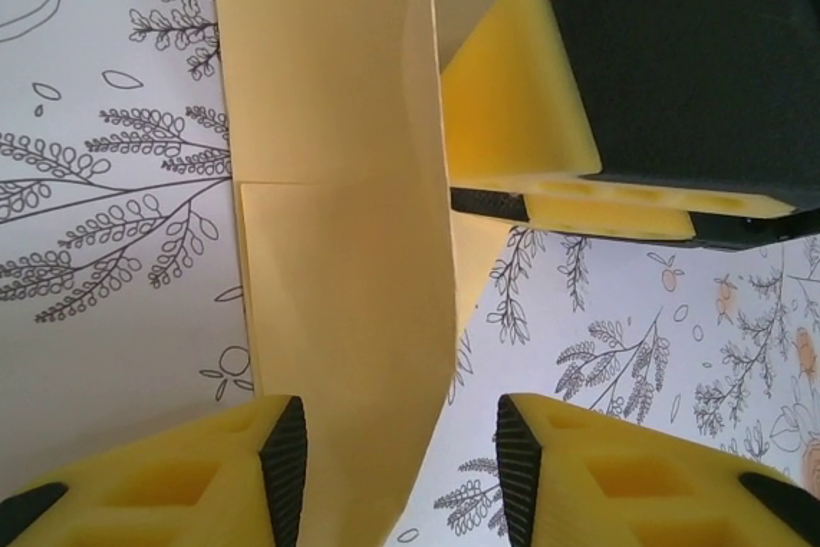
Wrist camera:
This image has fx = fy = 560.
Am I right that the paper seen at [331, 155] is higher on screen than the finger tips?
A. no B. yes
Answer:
B
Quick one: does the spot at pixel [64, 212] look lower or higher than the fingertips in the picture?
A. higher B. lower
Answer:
A
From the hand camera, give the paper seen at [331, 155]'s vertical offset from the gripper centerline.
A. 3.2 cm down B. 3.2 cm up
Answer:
B
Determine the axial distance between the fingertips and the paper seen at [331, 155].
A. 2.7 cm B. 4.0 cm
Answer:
B
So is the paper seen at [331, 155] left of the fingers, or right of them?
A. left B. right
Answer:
A
